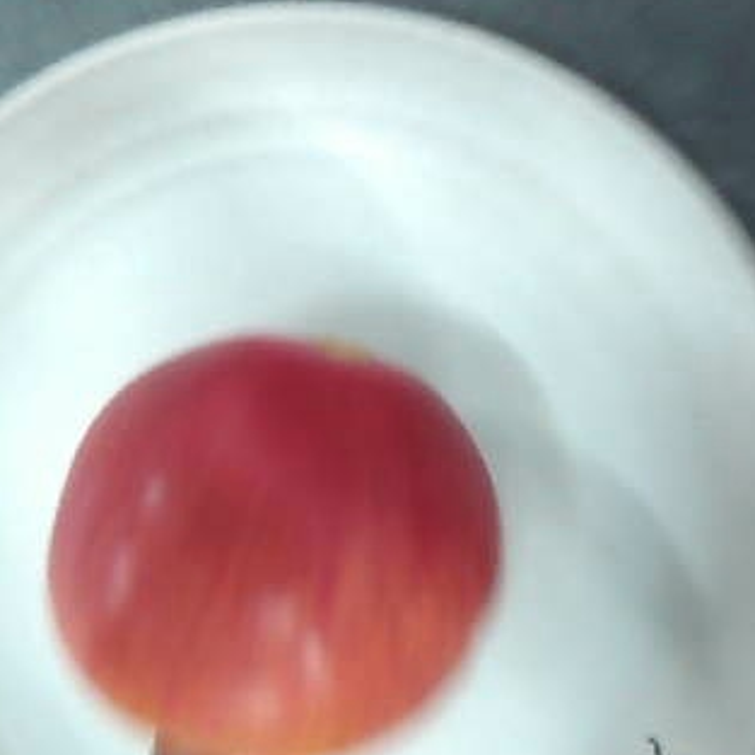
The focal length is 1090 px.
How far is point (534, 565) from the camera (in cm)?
22.5
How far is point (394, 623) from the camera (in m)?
0.17
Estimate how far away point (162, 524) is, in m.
0.17
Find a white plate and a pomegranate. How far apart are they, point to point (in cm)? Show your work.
White plate: at (387, 182), depth ≈ 21.7 cm
Pomegranate: at (273, 555), depth ≈ 16.3 cm
Gap across the image ≈ 7.7 cm
Depth gap = 21.7 − 16.3 = 5.4 cm
Total distance = √(gap across the image² + depth gap²) = √(7.7² + 5.4²) = 9.4 cm
